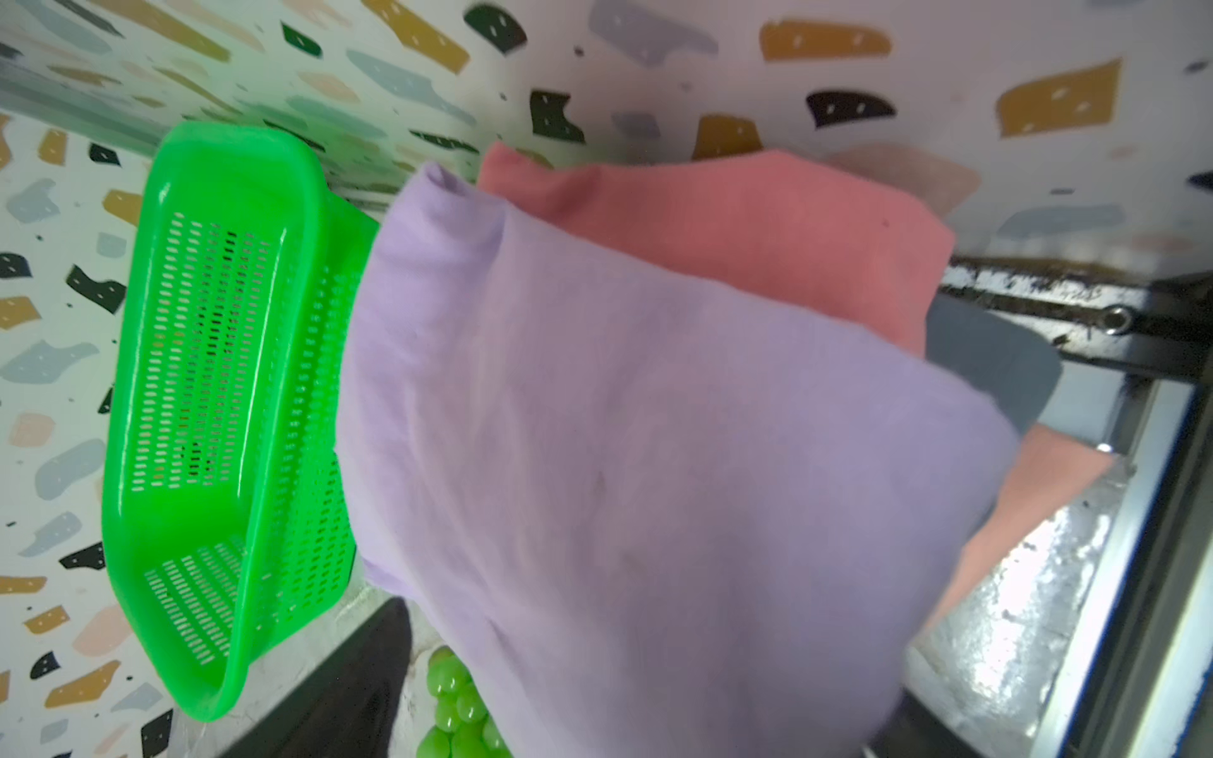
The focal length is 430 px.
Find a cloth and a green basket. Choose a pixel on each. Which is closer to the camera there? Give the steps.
Cloth: at (844, 251), depth ≈ 13.0 cm
Green basket: at (225, 522), depth ≈ 42.8 cm
Compare the depths: 13.0 < 42.8
Answer: cloth
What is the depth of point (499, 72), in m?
0.17
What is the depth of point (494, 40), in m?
0.15
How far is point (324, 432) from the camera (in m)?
0.29
